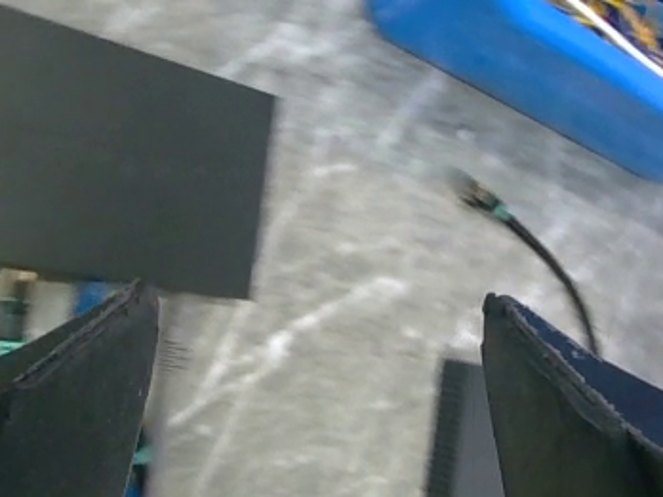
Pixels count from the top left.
Along the viewing direction, how far away is point (311, 31) in centimetres? Format: JSON

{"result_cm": 40.4}

How much is the distance from point (311, 31) to point (355, 4) in centimetres? Format: JSON

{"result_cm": 3.8}

Does point (355, 4) sit beyond the 20 centimetres mark from the camera? Format: JSON

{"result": true}

In this image, which is closer: point (208, 368) or point (67, 480)? Format: JSON

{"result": "point (67, 480)"}

Any idea how far point (345, 128) is from point (446, 438) in centimetres? Format: JSON

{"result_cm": 19.1}

